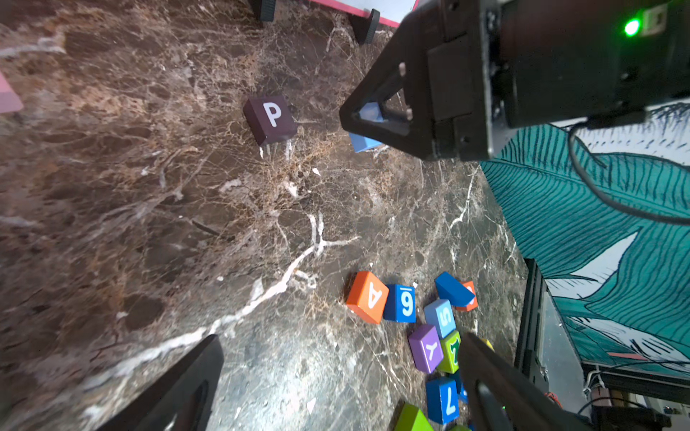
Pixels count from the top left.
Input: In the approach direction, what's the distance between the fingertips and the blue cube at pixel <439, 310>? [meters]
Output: about 0.119 metres
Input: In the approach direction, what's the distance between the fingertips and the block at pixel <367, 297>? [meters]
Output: about 0.083 metres
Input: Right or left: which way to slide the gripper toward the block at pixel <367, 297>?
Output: right
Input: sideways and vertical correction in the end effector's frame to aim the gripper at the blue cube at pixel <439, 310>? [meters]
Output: right 0.106 metres / down 0.115 metres
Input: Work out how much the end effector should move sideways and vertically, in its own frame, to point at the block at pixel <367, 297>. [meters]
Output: right 0.024 metres / down 0.061 metres
